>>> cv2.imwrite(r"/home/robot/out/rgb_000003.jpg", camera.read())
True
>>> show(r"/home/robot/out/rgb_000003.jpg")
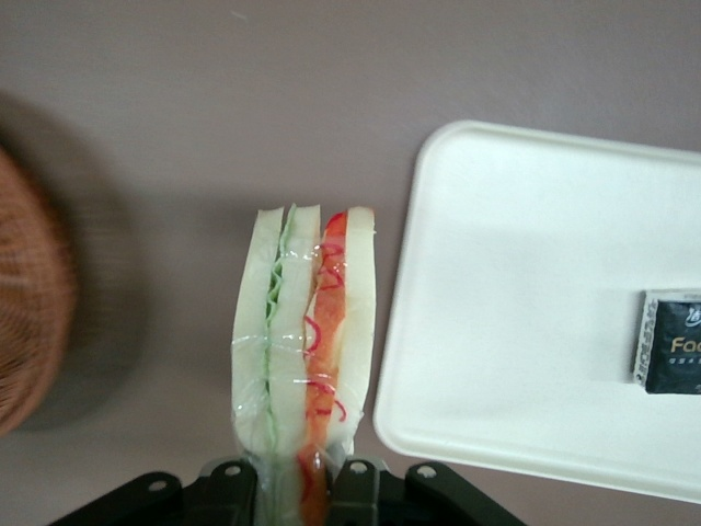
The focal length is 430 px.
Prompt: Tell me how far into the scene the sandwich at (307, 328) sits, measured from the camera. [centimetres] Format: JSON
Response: {"estimate_cm": 13.2}

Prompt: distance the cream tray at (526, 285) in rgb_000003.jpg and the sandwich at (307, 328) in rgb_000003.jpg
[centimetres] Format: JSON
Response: {"estimate_cm": 24.3}

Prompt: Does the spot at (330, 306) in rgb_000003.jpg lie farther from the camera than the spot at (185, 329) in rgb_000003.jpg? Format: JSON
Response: {"estimate": false}

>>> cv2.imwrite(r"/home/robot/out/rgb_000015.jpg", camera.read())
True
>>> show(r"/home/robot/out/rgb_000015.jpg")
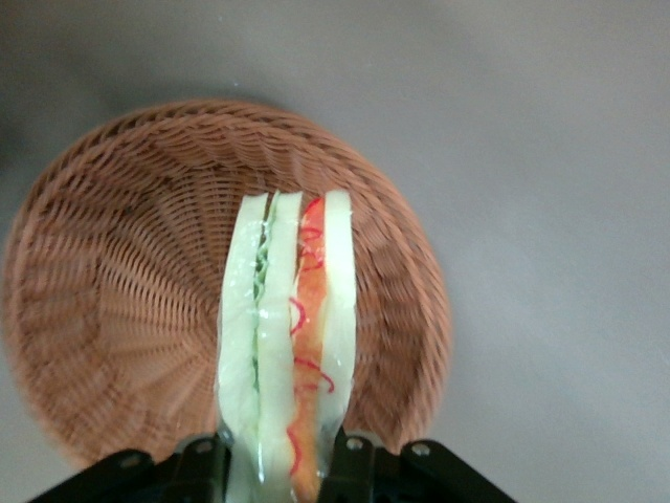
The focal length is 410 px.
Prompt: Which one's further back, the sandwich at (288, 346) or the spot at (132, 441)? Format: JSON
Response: {"estimate": "spot at (132, 441)"}

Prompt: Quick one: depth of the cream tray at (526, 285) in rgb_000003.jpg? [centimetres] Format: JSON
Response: {"estimate_cm": 32.5}

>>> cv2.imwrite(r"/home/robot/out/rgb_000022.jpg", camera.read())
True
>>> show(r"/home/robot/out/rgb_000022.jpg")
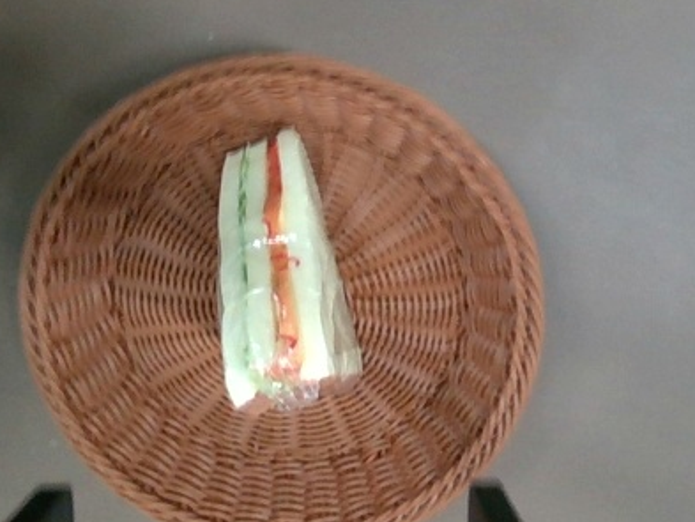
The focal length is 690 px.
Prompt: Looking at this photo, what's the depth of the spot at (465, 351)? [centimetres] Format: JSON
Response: {"estimate_cm": 42.2}

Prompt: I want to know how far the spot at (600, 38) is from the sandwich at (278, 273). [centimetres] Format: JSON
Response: {"estimate_cm": 23.6}

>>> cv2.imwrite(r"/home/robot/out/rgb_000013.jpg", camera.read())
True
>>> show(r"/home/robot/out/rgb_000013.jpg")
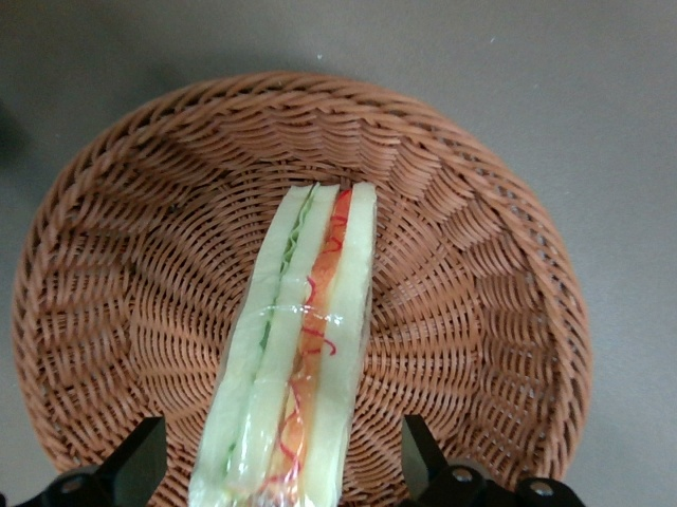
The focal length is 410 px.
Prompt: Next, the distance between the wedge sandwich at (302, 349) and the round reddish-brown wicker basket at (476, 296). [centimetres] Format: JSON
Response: {"estimate_cm": 11.7}

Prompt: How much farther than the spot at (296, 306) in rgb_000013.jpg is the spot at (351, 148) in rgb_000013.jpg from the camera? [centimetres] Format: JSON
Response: {"estimate_cm": 3.8}

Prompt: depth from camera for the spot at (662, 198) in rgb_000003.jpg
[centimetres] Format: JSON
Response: {"estimate_cm": 30.6}

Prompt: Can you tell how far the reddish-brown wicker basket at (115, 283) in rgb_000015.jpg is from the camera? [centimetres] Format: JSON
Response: {"estimate_cm": 29.3}

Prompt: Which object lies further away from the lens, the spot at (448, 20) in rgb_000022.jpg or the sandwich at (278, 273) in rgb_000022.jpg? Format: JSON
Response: {"estimate": "spot at (448, 20) in rgb_000022.jpg"}

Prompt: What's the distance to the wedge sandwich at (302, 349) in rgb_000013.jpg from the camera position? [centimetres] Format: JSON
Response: {"estimate_cm": 15.0}

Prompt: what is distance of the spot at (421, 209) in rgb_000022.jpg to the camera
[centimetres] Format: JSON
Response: {"estimate_cm": 40.6}

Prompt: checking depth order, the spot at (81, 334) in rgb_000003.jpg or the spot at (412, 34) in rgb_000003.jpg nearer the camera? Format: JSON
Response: {"estimate": "spot at (412, 34) in rgb_000003.jpg"}

